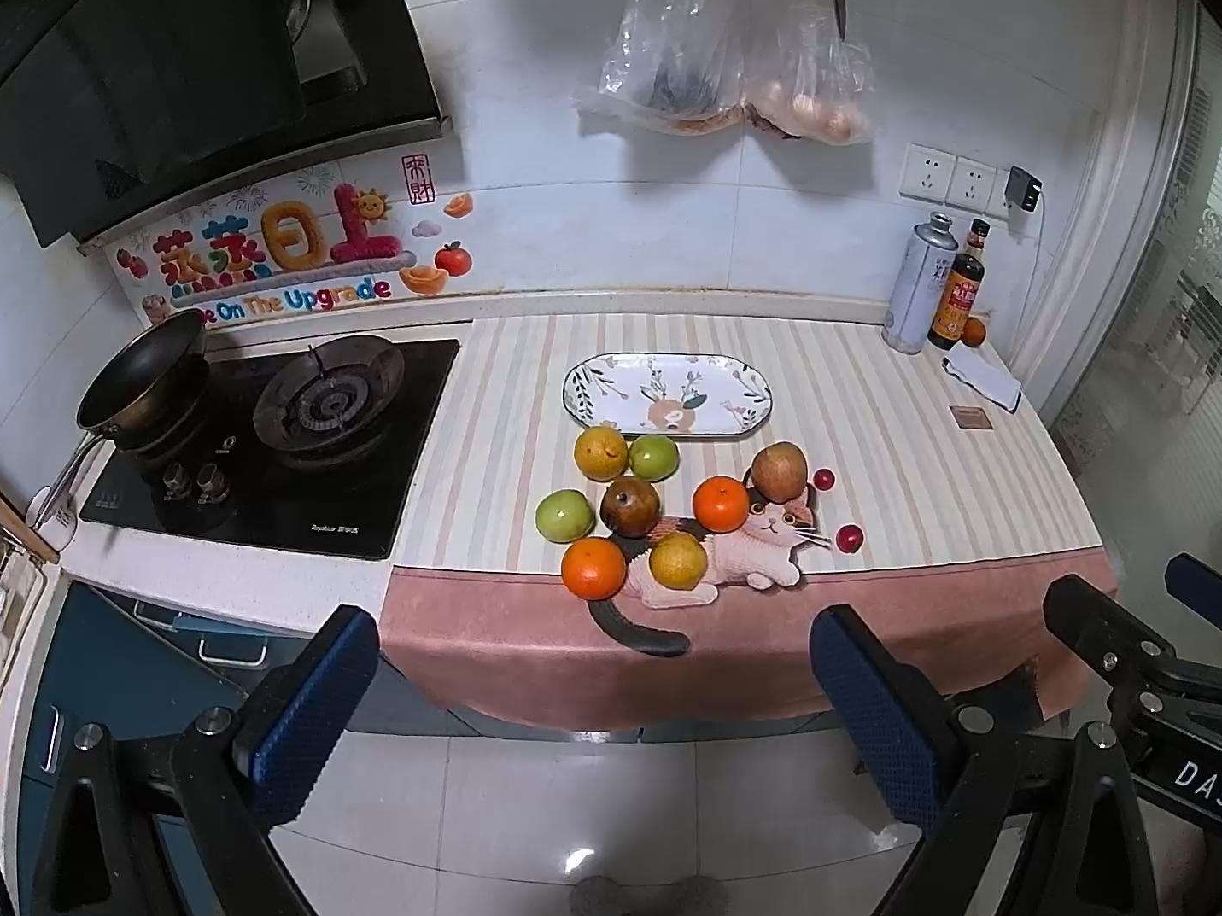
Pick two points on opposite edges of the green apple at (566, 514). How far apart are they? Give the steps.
Actual span ≈ 6.2 cm
Opposite edges: (537, 529), (589, 503)
Apparent span = √((589 − 537)² + (529 − 503)²) = 58 px
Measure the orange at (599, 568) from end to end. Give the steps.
Actual span ≈ 6.4 cm
Opposite edges: (561, 568), (626, 568)
Apparent span = 626 − 561 = 65 px
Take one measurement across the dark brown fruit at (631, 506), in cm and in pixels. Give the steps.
Actual span ≈ 6.4 cm
Opposite edges: (603, 495), (658, 518)
Apparent span = √((658 − 603)² + (518 − 495)²) = 60 px
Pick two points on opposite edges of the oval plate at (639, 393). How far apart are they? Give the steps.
Actual span ≈ 28.4 cm
Opposite edges: (563, 395), (771, 395)
Apparent span = 771 − 563 = 208 px
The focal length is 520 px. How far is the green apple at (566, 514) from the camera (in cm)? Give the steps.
Distance = focal length × actual span / apparent span = 520 × 6.2 / 58 = 55.6 cm
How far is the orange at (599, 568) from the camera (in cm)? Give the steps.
Distance = focal length × actual span / apparent span = 520 × 6.4 / 65 = 51.2 cm
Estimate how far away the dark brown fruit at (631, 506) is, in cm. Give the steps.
Distance = focal length × actual span / apparent span = 520 × 6.4 / 60 = 55.5 cm
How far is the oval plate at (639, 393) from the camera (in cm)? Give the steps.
Distance = focal length × actual span / apparent span = 520 × 28.4 / 208 = 71.0 cm
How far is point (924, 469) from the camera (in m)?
0.612
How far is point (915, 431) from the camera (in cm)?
65.8
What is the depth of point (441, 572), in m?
0.553
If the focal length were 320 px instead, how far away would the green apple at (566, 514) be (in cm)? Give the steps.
Distance = focal length × actual span / apparent span = 320 × 6.2 / 58 = 34.2 cm
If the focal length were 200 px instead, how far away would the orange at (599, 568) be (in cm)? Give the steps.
Distance = focal length × actual span / apparent span = 200 × 6.4 / 65 = 19.7 cm
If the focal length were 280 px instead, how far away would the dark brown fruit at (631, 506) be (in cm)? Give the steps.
Distance = focal length × actual span / apparent span = 280 × 6.4 / 60 = 29.9 cm
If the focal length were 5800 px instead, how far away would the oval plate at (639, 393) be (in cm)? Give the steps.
Distance = focal length × actual span / apparent span = 5800 × 28.4 / 208 = 791.9 cm
